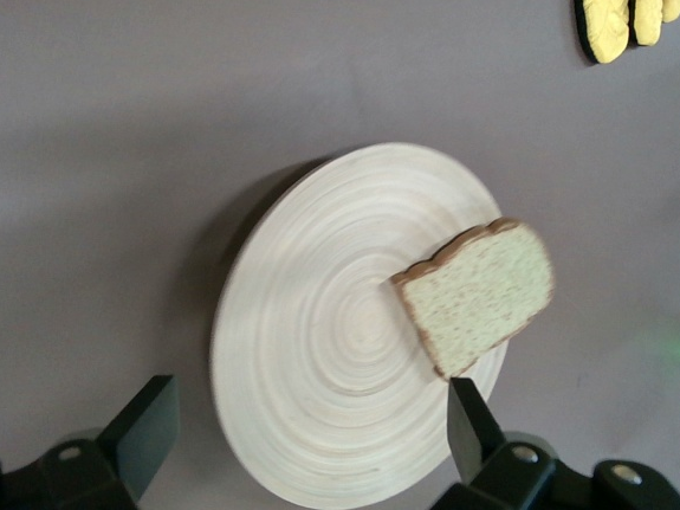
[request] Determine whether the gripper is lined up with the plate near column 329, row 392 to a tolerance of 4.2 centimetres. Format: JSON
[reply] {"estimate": false}
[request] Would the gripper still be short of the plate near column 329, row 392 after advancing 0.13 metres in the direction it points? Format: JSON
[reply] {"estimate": true}
